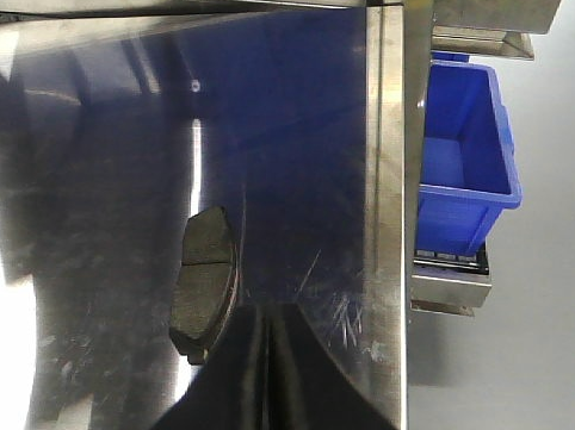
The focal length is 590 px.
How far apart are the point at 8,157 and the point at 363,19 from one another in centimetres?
34.8

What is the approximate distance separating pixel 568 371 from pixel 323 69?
0.887 m

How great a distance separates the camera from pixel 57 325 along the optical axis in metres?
0.369

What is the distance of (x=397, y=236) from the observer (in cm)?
39.7

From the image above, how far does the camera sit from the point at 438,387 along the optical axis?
113.6 cm

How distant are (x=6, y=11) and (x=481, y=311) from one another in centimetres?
99.4

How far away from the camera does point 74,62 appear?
0.572 meters

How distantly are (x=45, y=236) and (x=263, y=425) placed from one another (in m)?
0.376

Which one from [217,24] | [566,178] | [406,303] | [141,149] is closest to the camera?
[406,303]

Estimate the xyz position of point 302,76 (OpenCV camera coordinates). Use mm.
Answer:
(13, -124, 523)

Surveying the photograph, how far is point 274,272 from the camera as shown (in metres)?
0.386

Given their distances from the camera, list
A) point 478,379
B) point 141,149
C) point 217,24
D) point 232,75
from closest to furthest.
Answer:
point 141,149 < point 232,75 < point 217,24 < point 478,379

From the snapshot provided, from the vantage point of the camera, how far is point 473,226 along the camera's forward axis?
1.051m

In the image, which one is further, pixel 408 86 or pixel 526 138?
pixel 526 138

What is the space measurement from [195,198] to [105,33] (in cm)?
27.0

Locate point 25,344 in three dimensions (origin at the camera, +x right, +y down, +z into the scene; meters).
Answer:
(-0.161, 0.080, 0.361)

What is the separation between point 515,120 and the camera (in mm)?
1535

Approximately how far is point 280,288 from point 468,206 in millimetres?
705

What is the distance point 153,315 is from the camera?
370 mm

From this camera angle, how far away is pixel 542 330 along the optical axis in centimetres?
118.1

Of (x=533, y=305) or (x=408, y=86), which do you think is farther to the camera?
(x=533, y=305)

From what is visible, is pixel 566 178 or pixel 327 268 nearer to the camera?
pixel 327 268

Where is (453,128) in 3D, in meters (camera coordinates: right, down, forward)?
(0.369, -0.194, 1.320)
